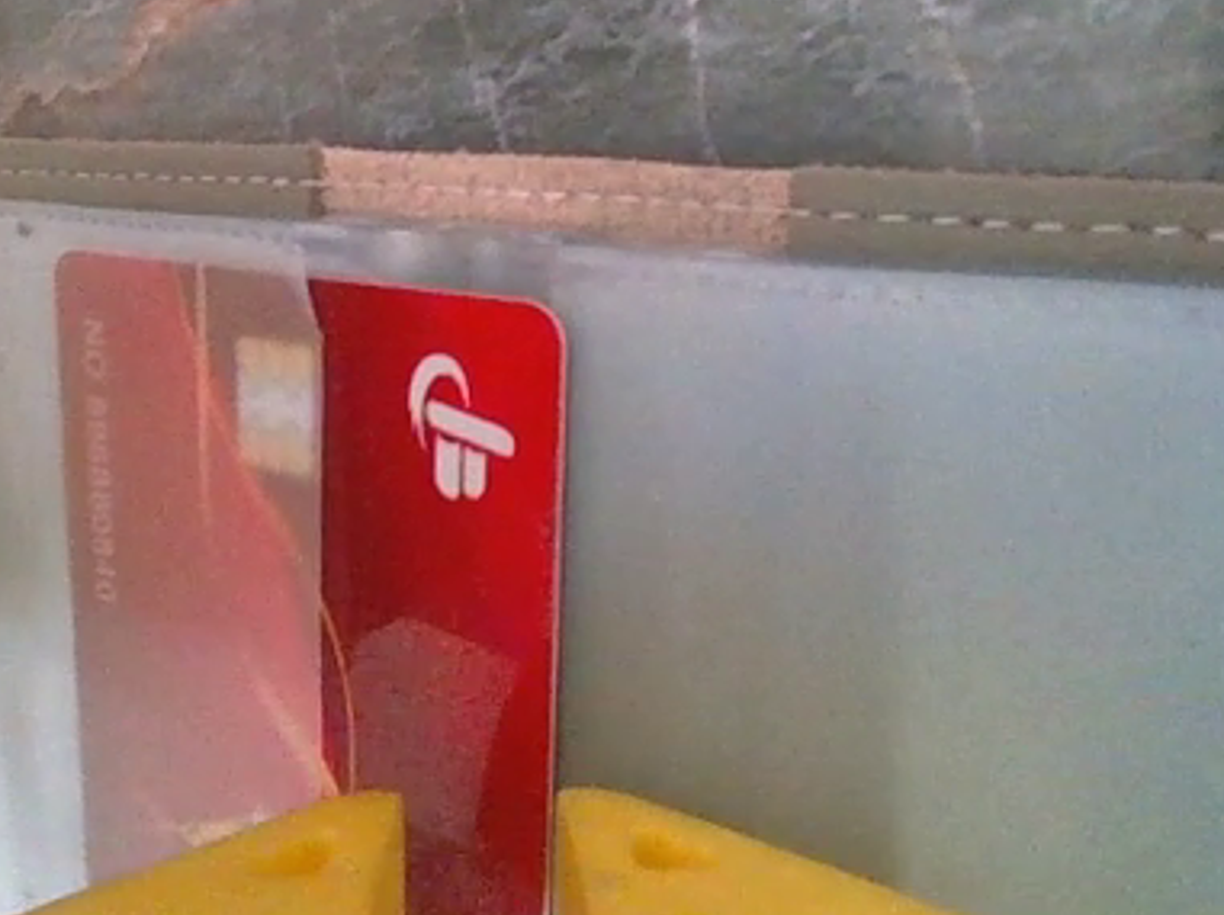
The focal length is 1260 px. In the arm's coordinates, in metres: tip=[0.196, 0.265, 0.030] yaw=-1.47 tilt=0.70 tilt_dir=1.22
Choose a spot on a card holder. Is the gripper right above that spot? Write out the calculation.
Card holder: pixel (1045, 601)
Where the gripper would land: (516, 821)
Error right in the picture ≈ 0.036 m
Error up in the picture ≈ 0.025 m
Picture right, in the arm's axes = (cos(yaw), sin(yaw)) = (cos(-1.47), sin(-1.47)) = (0.101, -0.995)
Picture up, in the arm's axes = (-sin(yaw), cos(yaw)) = (0.995, 0.101)
Move = error right × picture right + error up × picture up = 0.036 × (0.101, -0.995) + 0.025 × (0.995, 0.101) = (0.029, -0.033) m
Goal = tip + move = (0.196, 0.265) + (0.029, -0.033) = (0.225, 0.232) m
Length of the move = √(0.029² + (-0.033)²) = 0.044 m
Lined up (within 0.02 m)? 0.044 ≥ 0.02, so no
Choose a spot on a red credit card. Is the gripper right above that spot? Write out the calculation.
Red credit card: pixel (444, 383)
Where the gripper would land: (516, 821)
Error right in the picture ≈ -0.006 m
Error up in the picture ≈ 0.034 m
Picture right, in the arm's axes = (cos(yaw), sin(yaw)) = (cos(-1.47), sin(-1.47)) = (0.101, -0.995)
Picture up, in the arm's axes = (-sin(yaw), cos(yaw)) = (0.995, 0.101)
Move = error right × picture right + error up × picture up = -0.006 × (0.101, -0.995) + 0.034 × (0.995, 0.101) = (0.033, 0.009) m
Goal = tip + move = (0.196, 0.265) + (0.033, 0.009) = (0.229, 0.274) m
Length of the move = √(0.033² + 0.009²) = 0.034 m
Lined up (within 0.02 m)? 0.034 ≥ 0.02, so no
